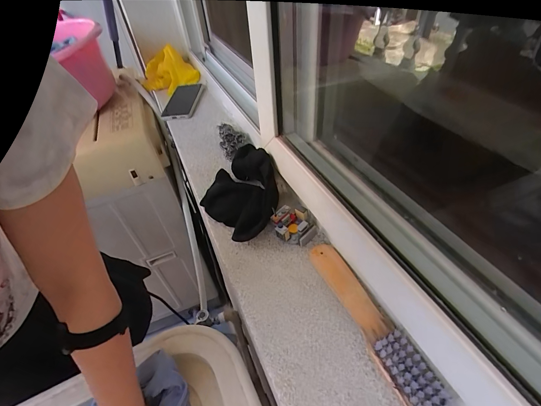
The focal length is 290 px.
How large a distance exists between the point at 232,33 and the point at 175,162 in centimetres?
35.4

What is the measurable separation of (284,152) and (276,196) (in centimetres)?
7.4

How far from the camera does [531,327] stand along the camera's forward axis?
0.211 metres

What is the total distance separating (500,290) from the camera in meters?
0.231

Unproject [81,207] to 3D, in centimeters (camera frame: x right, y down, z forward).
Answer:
(-19.8, 0.5, 30.3)

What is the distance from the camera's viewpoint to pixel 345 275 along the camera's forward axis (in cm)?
35.8

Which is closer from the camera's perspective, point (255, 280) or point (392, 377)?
point (392, 377)

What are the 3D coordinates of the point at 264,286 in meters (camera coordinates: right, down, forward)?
(-0.008, 0.107, 0.373)

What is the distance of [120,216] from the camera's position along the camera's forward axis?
0.767 m

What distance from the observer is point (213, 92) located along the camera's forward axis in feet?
2.288

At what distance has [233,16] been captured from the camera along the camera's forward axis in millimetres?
683

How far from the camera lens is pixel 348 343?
1.031ft

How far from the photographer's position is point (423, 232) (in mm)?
276

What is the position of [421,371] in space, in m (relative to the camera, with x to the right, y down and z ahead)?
(0.137, 0.152, 0.262)

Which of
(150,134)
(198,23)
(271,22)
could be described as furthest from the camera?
(198,23)

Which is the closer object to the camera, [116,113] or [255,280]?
[255,280]

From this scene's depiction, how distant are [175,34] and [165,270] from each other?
72.9 cm

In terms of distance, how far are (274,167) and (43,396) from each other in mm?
476

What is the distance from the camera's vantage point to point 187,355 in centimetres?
46.3

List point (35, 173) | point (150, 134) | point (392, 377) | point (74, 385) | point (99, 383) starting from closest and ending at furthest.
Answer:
point (35, 173) → point (392, 377) → point (99, 383) → point (74, 385) → point (150, 134)

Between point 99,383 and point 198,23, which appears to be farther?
point 198,23

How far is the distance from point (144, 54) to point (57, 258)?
742 millimetres

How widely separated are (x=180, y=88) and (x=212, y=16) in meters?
0.206
